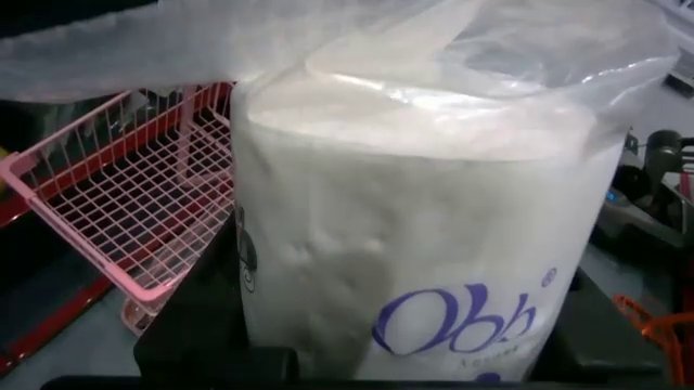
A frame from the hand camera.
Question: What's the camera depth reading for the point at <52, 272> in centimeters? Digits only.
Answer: 94.8

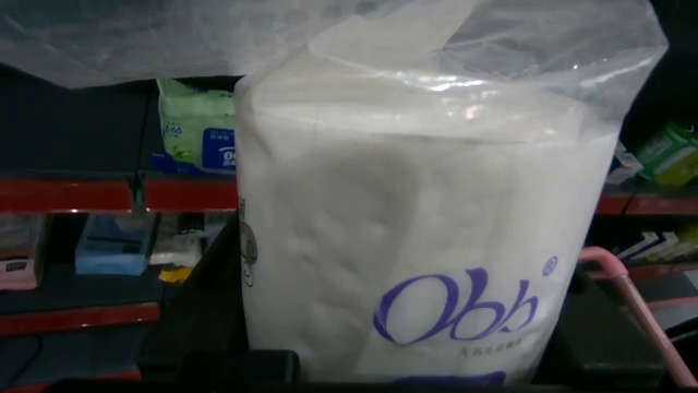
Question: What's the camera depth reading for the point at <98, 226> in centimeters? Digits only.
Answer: 68.8

